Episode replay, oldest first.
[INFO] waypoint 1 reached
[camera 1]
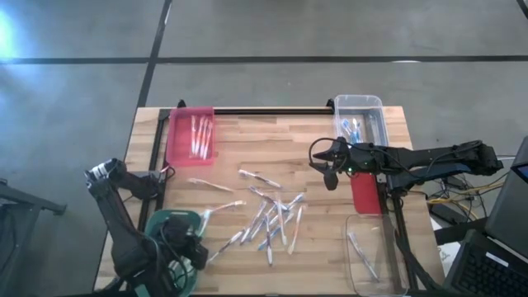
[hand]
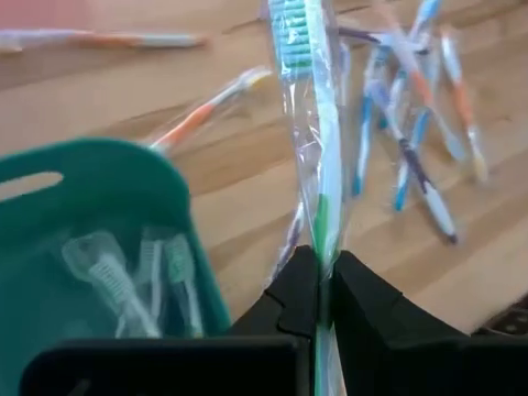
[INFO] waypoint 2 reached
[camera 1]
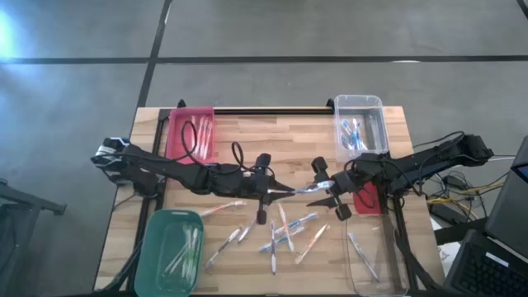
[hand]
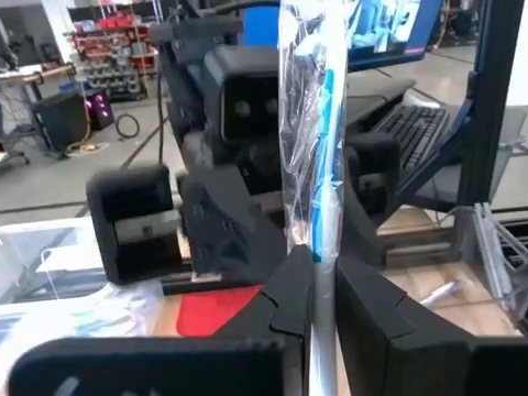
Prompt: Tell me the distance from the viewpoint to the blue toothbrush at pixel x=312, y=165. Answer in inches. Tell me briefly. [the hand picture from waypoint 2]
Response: 4.3 inches.

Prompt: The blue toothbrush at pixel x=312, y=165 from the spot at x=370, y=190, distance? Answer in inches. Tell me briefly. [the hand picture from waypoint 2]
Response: About 5.5 inches apart.

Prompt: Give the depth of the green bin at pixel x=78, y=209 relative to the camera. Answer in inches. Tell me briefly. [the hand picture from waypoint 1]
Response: Looks like 10.4 inches.

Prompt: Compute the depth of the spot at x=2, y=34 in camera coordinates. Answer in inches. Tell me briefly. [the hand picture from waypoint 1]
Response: About 11.7 inches.

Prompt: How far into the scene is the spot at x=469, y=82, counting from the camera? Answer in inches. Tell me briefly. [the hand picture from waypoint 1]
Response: Roughly 15.9 inches from the viewpoint.

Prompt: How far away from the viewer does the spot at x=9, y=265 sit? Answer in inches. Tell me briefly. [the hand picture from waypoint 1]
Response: Estimated at 10.9 inches.

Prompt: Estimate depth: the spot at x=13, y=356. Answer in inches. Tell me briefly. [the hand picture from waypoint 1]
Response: 10.5 inches from the camera.

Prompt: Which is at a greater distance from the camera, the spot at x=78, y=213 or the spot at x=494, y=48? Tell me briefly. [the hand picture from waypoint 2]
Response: The spot at x=78, y=213, by depth.

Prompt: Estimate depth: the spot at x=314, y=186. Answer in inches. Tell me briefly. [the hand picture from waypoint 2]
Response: The camera is 4.3 inches from the spot at x=314, y=186.

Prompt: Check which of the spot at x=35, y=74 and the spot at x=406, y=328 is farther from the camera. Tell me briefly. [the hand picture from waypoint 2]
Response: It's the spot at x=35, y=74.

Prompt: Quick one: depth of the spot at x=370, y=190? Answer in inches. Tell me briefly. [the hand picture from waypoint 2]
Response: Roughly 9.3 inches from the viewpoint.

